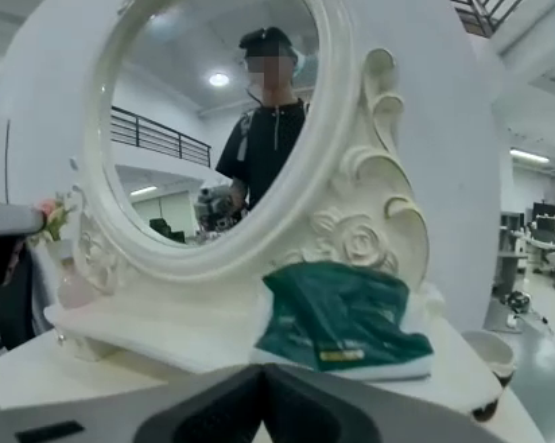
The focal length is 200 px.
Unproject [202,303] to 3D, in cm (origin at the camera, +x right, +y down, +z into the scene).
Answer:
(-11.4, 12.3, 27.8)

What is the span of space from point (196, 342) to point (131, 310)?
0.190 meters

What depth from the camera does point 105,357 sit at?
0.825 feet

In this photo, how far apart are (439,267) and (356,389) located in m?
0.264

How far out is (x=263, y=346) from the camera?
0.491ft

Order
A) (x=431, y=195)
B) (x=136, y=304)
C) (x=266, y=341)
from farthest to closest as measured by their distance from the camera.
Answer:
(x=136, y=304) > (x=431, y=195) > (x=266, y=341)

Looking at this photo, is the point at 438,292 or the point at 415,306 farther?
the point at 438,292

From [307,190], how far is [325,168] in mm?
30

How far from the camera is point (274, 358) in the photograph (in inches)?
5.55

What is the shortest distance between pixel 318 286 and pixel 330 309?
0.073 feet

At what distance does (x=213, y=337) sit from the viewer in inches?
8.22

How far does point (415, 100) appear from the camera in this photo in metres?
0.227

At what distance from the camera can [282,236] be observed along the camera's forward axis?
24.2 centimetres

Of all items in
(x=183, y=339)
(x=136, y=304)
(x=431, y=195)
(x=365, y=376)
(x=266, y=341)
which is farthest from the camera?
(x=136, y=304)

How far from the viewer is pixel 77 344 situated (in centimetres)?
23.0

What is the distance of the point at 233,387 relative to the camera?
6.3cm

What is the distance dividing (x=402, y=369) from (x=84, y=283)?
55.9 cm

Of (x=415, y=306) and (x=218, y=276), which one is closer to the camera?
(x=415, y=306)

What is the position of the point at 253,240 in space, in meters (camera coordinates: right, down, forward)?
(-0.029, 0.023, 0.248)

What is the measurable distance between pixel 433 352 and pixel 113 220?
489 mm

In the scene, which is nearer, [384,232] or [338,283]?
[338,283]

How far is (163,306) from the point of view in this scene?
29.7 cm

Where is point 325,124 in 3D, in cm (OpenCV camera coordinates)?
(5.4, -11.0, 22.5)
